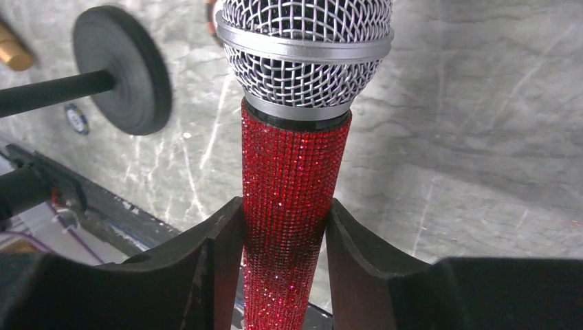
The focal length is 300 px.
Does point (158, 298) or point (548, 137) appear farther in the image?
point (548, 137)

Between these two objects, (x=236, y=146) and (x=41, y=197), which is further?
(x=41, y=197)

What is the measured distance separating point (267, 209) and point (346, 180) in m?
0.096

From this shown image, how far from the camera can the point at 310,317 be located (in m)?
0.288

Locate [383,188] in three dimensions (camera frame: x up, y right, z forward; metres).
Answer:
(-0.015, 0.054, 0.188)

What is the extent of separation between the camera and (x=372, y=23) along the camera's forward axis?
0.077 metres

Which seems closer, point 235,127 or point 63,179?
point 235,127

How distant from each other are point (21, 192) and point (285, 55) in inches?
21.36

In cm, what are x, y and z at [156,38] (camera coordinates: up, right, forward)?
(9.6, -10.9, 22.9)

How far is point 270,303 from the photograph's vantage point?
0.148m

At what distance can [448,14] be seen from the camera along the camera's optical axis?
13.2 centimetres

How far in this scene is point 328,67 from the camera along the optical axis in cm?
7.7

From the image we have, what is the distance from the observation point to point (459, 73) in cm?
14.0

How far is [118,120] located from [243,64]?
245 millimetres

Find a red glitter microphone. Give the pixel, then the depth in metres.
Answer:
(286, 207), 0.110 metres

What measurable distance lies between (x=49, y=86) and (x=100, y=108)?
0.232ft

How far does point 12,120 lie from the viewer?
460mm

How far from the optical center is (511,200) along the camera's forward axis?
0.153 metres
